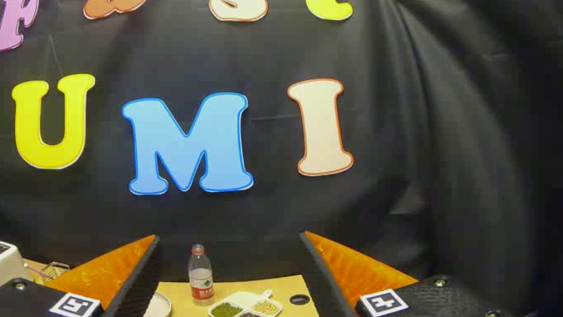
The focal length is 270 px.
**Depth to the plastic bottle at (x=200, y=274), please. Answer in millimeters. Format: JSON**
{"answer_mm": 616}

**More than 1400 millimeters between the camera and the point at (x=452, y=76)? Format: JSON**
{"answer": false}

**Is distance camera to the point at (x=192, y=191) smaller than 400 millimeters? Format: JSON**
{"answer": false}

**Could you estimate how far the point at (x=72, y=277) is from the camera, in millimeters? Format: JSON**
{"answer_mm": 76}

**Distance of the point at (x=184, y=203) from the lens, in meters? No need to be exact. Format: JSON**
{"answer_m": 0.72}

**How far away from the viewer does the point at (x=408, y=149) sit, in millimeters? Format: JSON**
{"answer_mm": 786}

